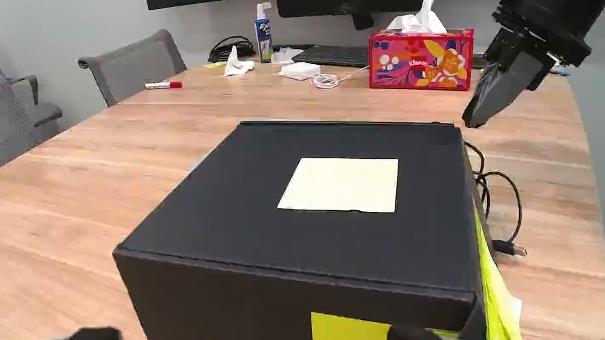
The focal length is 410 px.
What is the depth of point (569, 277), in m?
0.38
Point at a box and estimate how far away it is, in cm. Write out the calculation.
Location: (403, 61)
Opposite edges: (369, 59), (472, 59)
Size in the image = 472 - 369 = 103 px
Actual size ~ 22.3 cm
Depth = focal length * actual size / size in the image = 410 * 22.3 / 103 = 88.8 cm
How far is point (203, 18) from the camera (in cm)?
162.5
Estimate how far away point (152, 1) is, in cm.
153.9
